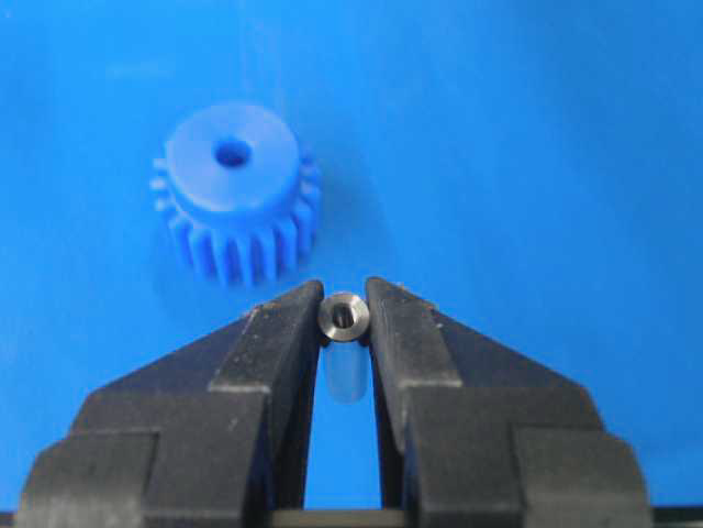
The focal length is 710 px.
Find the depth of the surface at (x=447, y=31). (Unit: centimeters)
About 36.8 cm.
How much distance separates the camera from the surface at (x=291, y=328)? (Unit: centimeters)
About 11.4 cm.
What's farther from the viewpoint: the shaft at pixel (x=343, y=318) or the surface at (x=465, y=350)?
The shaft at pixel (x=343, y=318).
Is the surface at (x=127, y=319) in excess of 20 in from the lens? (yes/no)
No.
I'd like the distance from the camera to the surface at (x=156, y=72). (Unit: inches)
About 13.2 in.
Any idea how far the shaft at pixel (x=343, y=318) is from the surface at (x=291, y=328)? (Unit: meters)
About 0.036 m.
